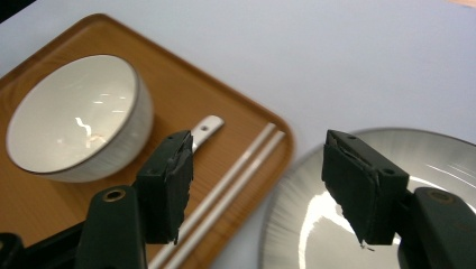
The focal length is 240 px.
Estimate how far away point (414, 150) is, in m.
0.175
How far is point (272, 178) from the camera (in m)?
0.201
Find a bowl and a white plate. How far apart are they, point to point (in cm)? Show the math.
Bowl: pixel (80, 126), depth: about 23.1 cm
White plate: pixel (310, 239), depth: about 17.9 cm
Gap across the image: about 22.0 cm
Depth gap = 23.1 - 17.9 = 5.2 cm
Total distance = sqrt(gap across the image^2 + depth gap^2) = sqrt(22.0^2 + 5.2^2) = 22.6 cm
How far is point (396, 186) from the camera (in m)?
0.067
